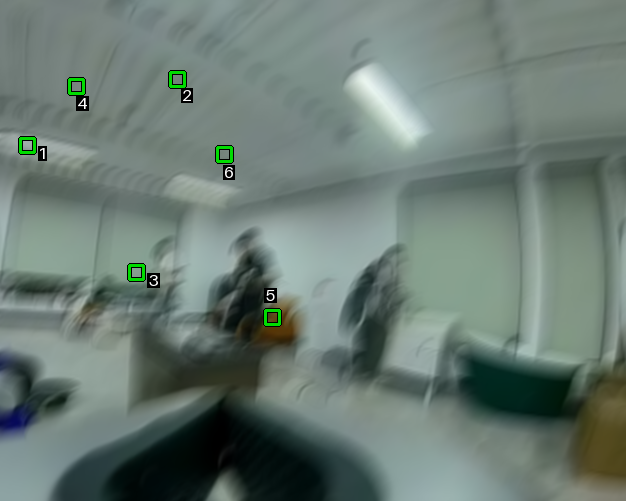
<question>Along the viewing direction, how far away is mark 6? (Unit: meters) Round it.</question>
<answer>3.6 m</answer>
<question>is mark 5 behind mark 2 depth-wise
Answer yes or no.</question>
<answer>yes</answer>
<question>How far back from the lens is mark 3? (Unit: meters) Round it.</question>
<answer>4.4 m</answer>
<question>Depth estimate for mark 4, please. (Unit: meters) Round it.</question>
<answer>1.7 m</answer>
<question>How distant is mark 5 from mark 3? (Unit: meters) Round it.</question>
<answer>2.8 m</answer>
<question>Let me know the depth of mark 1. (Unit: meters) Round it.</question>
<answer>1.9 m</answer>
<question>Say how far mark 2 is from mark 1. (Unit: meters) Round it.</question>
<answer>2.1 m</answer>
